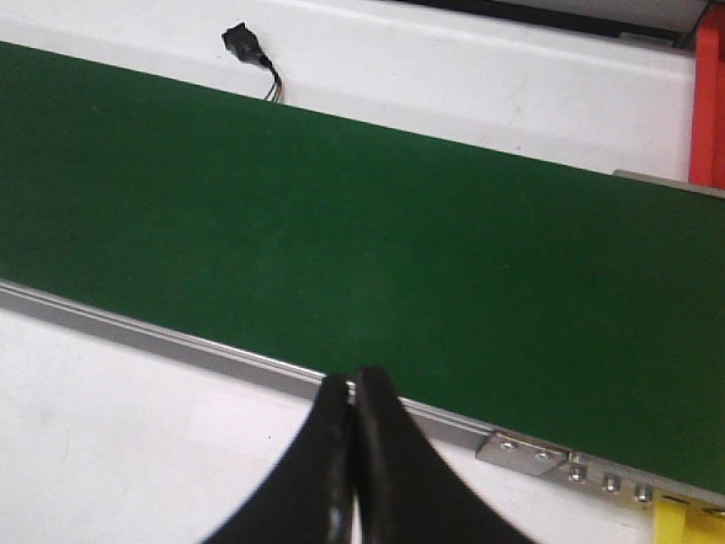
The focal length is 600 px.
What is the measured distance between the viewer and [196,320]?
297mm

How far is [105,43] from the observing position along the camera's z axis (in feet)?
1.52

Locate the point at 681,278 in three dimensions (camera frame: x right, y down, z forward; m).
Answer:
(0.152, 0.003, 0.293)

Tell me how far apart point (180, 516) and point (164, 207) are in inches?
6.50

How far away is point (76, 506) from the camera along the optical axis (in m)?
0.33

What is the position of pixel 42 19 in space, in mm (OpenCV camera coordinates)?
(-255, -201, 476)

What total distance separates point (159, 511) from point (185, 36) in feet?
1.11

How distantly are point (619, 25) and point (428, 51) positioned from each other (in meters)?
0.14

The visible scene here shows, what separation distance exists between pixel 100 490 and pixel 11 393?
0.08 m

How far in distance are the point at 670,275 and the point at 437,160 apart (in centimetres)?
12.8

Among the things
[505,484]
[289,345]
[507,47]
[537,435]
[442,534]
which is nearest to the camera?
[442,534]

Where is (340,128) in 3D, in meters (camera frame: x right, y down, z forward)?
(-0.013, -0.081, 0.338)

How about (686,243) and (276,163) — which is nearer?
(686,243)

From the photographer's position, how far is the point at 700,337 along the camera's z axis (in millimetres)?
281

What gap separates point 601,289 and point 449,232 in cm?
7.7

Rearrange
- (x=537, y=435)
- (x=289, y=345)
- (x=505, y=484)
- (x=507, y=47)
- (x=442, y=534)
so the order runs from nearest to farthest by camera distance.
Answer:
(x=442, y=534) → (x=537, y=435) → (x=289, y=345) → (x=505, y=484) → (x=507, y=47)

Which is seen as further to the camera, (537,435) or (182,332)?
(182,332)

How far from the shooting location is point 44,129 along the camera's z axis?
34.8cm

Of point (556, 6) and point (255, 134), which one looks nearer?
point (255, 134)

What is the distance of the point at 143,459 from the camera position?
33.8 cm

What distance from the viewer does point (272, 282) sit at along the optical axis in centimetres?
30.3

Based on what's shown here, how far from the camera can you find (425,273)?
300 millimetres

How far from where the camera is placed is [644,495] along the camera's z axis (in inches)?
10.44
